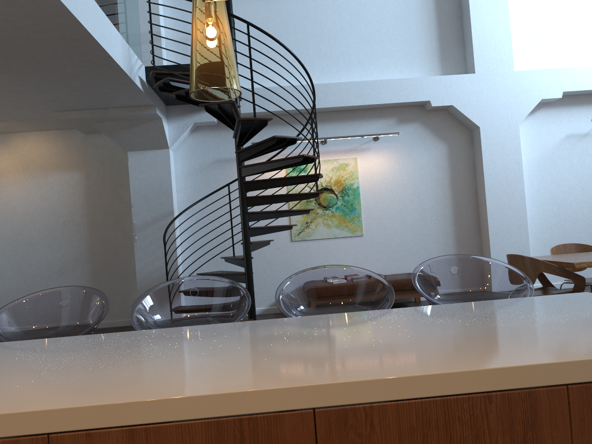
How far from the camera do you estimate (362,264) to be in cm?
782

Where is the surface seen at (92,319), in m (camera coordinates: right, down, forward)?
(-0.94, 0.45, 2.37)

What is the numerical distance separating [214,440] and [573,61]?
28.9 feet

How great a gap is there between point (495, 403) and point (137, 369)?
886 mm

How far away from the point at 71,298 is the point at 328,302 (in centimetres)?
123

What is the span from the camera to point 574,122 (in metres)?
8.03

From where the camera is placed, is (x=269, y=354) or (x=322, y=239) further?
(x=322, y=239)

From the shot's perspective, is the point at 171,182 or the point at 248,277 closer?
the point at 248,277

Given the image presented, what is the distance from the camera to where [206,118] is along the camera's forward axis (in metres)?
7.47

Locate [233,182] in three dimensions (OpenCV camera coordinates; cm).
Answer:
(-88, -56, 724)

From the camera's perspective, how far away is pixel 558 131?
8012mm

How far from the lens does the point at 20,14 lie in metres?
3.86

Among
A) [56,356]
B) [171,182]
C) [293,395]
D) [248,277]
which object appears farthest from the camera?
[171,182]

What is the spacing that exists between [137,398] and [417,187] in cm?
720

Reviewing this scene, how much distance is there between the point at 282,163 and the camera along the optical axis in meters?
5.89

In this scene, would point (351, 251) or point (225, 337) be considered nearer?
point (225, 337)

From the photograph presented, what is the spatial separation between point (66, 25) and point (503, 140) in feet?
20.0

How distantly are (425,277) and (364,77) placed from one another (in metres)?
5.98

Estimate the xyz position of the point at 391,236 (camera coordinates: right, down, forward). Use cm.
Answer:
(147, 23, 785)

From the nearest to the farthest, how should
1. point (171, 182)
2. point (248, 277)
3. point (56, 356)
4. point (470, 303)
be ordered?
1. point (56, 356)
2. point (470, 303)
3. point (248, 277)
4. point (171, 182)

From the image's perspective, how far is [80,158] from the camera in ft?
25.2

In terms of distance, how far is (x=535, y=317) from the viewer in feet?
5.33

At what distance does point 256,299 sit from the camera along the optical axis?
25.4 ft
